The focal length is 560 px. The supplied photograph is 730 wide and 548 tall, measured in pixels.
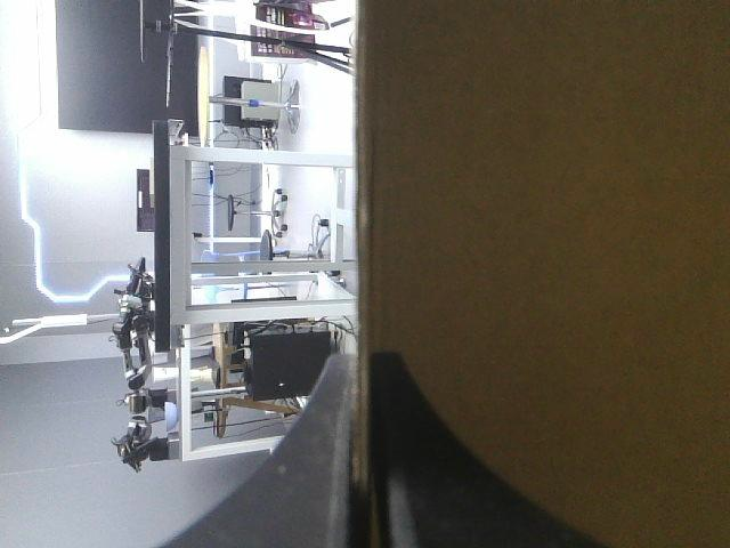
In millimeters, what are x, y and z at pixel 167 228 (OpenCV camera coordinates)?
(-616, -53, 1803)

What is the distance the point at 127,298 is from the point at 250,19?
1.313 m

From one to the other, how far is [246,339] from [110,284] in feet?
7.523

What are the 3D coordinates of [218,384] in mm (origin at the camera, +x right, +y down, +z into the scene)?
(-885, 864, 3527)

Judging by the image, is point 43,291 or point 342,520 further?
point 43,291

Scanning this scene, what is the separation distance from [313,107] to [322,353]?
1.912 meters

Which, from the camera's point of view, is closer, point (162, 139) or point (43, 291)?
point (162, 139)

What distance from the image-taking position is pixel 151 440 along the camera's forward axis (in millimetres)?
2654

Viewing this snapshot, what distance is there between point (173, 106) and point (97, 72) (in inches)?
23.41

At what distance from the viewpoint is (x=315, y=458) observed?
78 mm

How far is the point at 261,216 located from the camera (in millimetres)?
5104

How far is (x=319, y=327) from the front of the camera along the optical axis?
2.953m

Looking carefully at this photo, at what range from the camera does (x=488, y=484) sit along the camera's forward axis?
0.071 m

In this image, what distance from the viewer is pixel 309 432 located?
86mm

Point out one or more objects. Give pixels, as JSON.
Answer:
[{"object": "wall", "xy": [549, 227]}]

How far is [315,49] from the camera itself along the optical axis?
2.489 meters

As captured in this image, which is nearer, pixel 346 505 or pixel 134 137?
pixel 346 505

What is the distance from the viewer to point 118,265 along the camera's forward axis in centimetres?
463.5
